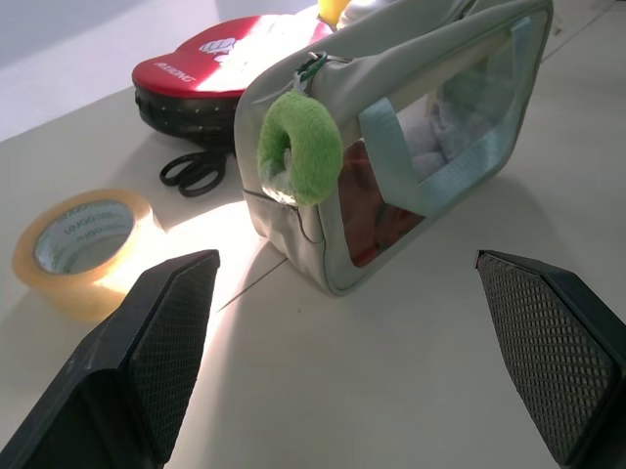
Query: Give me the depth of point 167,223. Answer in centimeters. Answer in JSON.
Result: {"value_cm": 35.2}
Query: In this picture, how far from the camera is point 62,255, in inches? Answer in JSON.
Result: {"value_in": 12.3}
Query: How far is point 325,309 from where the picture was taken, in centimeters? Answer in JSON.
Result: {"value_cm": 28.8}
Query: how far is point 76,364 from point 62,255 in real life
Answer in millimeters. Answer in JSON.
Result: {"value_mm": 305}
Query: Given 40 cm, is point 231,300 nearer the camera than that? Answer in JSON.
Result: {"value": true}
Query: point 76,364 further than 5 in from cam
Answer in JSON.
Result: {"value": false}
